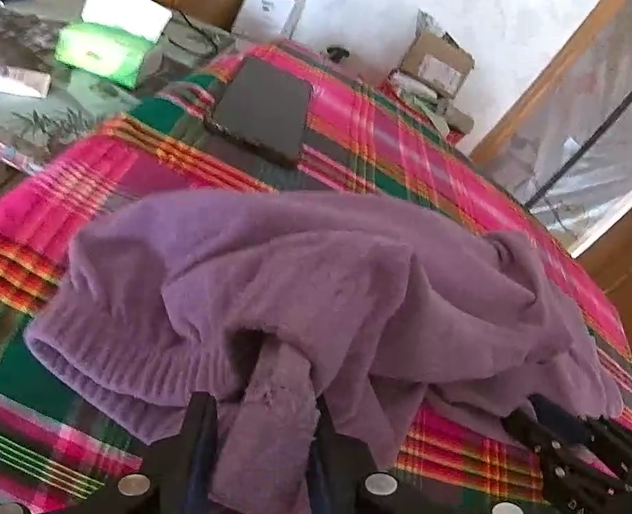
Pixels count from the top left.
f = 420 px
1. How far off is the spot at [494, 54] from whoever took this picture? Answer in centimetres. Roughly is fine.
122 centimetres, roughly.
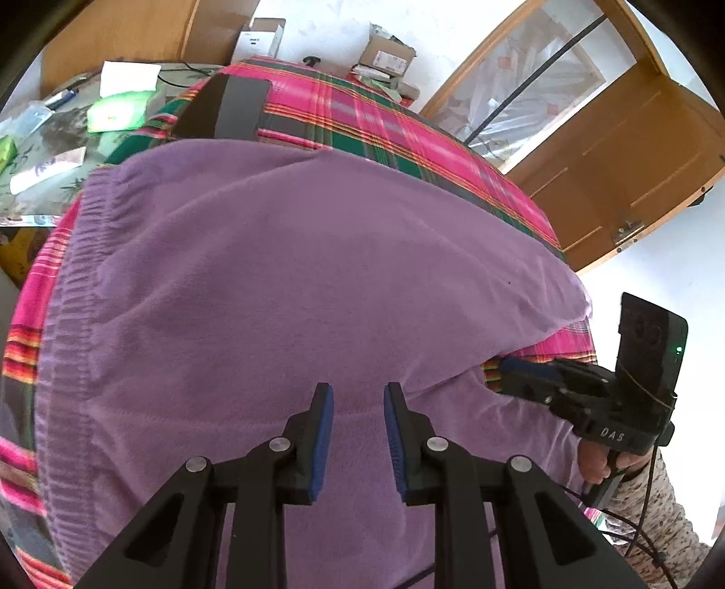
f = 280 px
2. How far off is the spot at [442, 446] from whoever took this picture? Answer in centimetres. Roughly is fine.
7 centimetres, roughly.
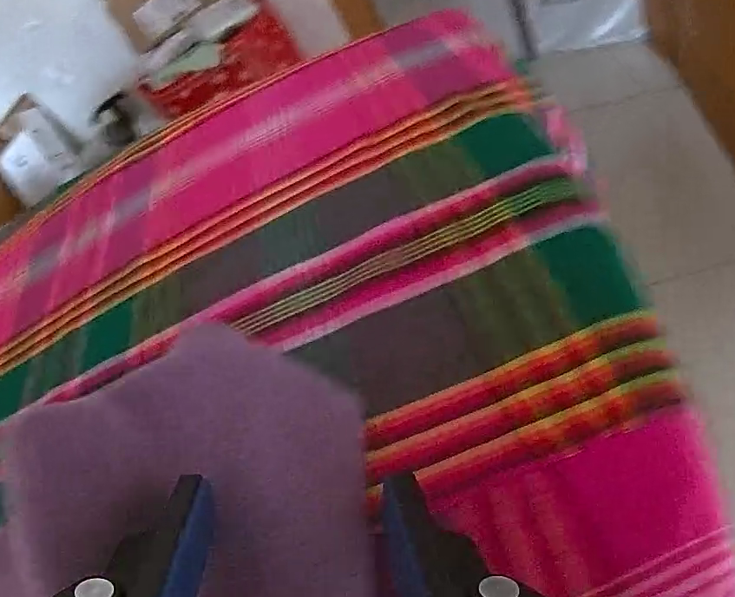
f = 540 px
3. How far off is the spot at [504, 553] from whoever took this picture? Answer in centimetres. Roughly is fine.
12 centimetres, roughly.
